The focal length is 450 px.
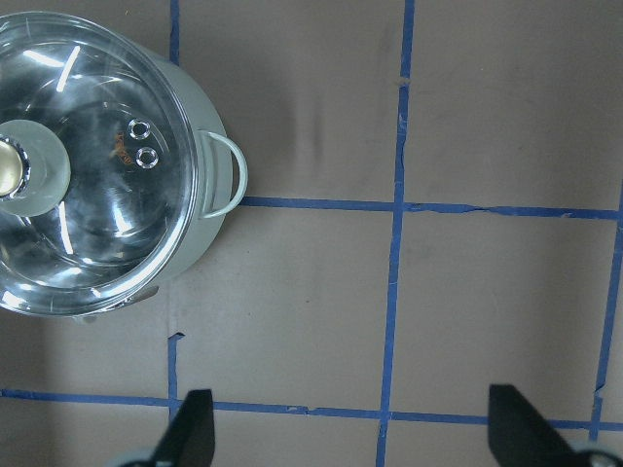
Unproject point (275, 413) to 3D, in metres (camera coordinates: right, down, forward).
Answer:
(-0.043, 0.206, 0.521)

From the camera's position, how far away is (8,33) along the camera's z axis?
0.352 meters

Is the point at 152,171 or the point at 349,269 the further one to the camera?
the point at 349,269

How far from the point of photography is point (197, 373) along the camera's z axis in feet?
1.704

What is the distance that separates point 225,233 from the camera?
0.496 metres

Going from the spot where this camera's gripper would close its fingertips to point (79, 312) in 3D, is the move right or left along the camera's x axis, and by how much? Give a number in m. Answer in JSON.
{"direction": "left", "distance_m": 0.207}

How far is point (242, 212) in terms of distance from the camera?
1.616 feet

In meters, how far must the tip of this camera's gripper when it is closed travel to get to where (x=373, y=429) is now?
0.398

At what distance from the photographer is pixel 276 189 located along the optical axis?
1.600ft

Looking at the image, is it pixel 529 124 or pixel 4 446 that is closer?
pixel 529 124

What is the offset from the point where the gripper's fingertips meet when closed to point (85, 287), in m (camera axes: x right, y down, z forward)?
(-0.208, -0.011, 0.228)

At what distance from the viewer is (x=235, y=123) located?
48.0cm

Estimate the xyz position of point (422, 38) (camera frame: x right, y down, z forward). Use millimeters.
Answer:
(111, -199, 461)

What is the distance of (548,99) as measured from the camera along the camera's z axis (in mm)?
463

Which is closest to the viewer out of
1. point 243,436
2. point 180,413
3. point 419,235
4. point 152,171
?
point 180,413

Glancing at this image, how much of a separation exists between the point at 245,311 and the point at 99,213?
0.183 m

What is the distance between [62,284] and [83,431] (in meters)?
0.242

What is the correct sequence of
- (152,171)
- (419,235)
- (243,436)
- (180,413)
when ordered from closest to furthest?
(180,413)
(152,171)
(419,235)
(243,436)

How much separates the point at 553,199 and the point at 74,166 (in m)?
0.491

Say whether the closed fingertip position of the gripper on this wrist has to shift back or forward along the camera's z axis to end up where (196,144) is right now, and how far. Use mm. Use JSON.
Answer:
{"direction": "forward", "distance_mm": 191}

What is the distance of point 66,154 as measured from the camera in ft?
1.095

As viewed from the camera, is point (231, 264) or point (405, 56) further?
point (231, 264)

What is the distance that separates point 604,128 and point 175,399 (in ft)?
1.809

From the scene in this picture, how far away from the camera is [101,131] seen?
448 millimetres

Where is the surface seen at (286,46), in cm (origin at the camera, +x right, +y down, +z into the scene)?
(-2.8, -19.4, 46.8)

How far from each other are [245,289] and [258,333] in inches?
2.05

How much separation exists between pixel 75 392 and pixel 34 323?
0.094 metres
